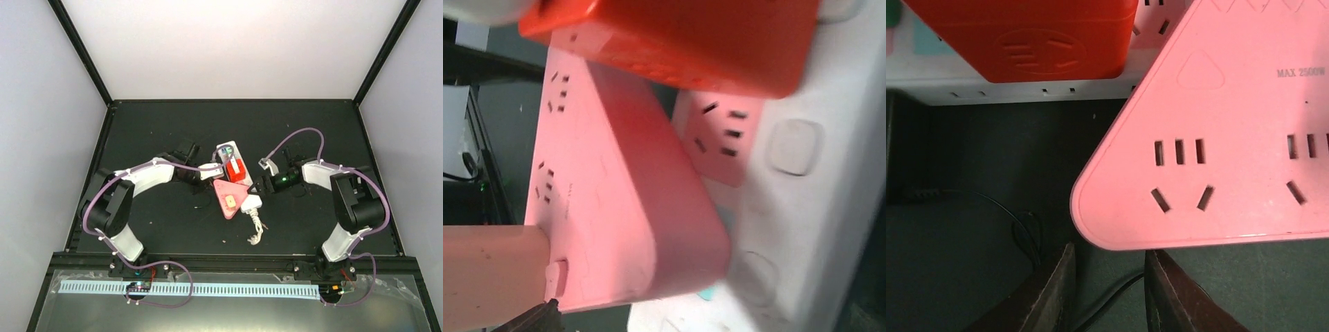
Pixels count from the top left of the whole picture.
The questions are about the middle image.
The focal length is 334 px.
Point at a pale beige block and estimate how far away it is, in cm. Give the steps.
Location: (474, 280)
Opposite edges: (488, 226), (488, 325)
Size in the image = 325 - 226 = 99 px
Real size: about 4.6 cm
Distance from the camera = focal length * real size / size in the image = 334 * 4.6 / 99 = 15.5 cm
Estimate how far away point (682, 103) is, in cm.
13.4
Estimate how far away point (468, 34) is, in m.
0.56
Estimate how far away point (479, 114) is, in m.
0.57
